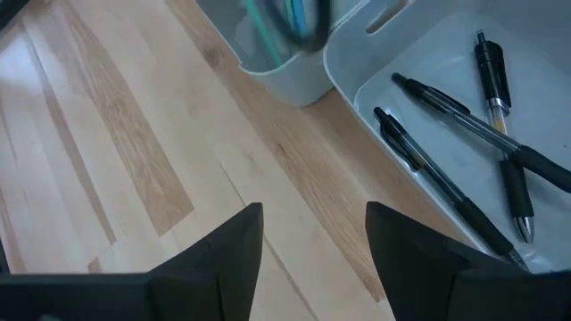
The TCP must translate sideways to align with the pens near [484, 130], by 0.122 meters to the right.
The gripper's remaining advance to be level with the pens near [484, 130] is 0.091 meters.
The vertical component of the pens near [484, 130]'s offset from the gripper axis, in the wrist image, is 0.008 meters up.
